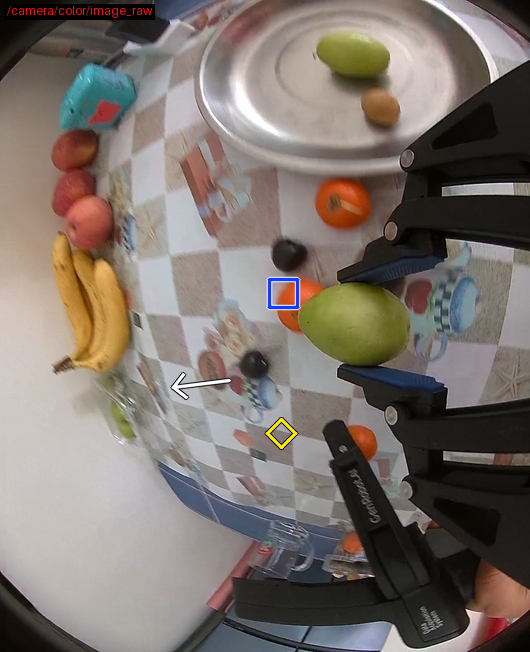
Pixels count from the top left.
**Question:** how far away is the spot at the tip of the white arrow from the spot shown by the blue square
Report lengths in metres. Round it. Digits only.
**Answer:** 0.23

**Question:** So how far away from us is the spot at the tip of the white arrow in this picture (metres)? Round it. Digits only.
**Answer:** 0.31

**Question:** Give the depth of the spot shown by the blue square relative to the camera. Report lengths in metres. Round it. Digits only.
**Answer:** 0.17

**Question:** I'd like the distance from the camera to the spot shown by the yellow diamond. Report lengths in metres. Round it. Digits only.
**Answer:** 0.27

